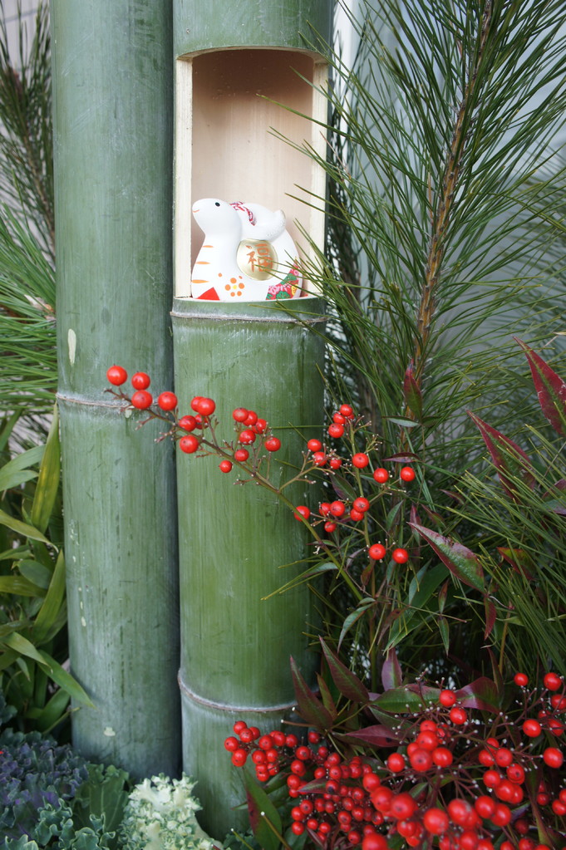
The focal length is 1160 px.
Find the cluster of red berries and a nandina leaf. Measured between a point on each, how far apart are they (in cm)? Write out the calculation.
Cluster of red berries: pixel (196, 420), depth ~ 60.6 cm
Nandina leaf: pixel (505, 457), depth ~ 62.0 cm
Offset in the image plane ~ 16.6 cm
Depth offset = 62.0 - 60.6 = 1.4 cm
Straight-line distance = sqrt(offset in the image plane**2 + depth offset**2) = sqrt(16.6**2 + 1.4**2) = 16.7 cm
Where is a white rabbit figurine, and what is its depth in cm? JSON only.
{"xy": [243, 253], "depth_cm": 75.8}
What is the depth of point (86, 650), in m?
0.802
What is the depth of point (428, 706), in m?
0.620
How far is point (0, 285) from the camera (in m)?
0.836
